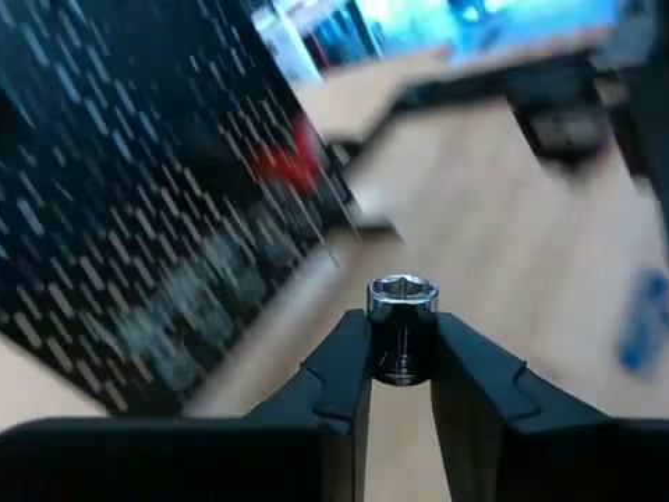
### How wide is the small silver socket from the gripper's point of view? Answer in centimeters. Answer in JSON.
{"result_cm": 1.2}

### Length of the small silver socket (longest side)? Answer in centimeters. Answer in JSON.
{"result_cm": 2.4}

